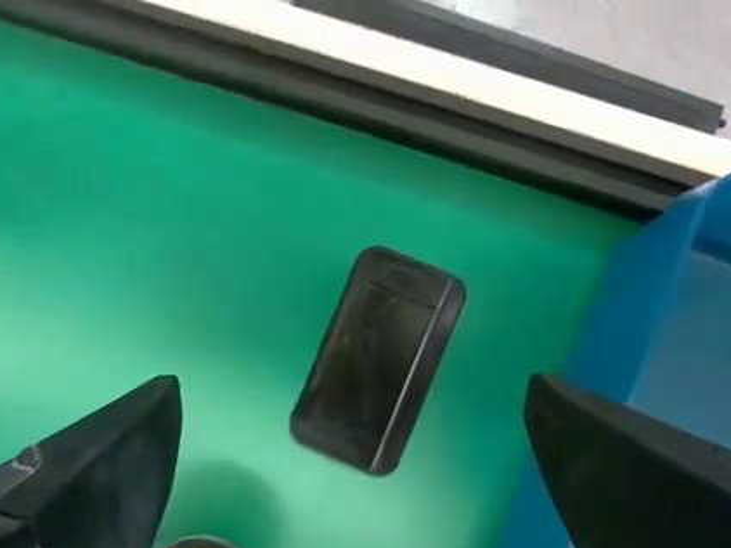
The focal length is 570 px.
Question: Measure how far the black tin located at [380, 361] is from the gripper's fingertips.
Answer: 4.1 centimetres

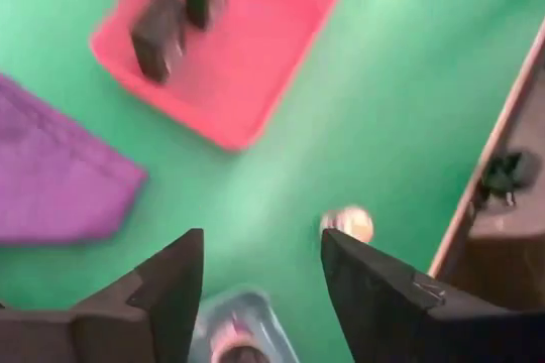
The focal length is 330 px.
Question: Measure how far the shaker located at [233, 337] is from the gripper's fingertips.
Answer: 19.4 centimetres

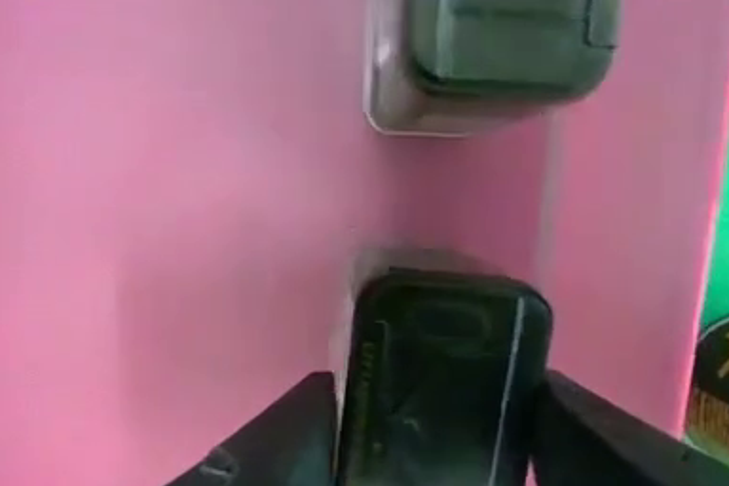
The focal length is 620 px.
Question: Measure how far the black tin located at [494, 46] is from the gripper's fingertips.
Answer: 5.8 centimetres

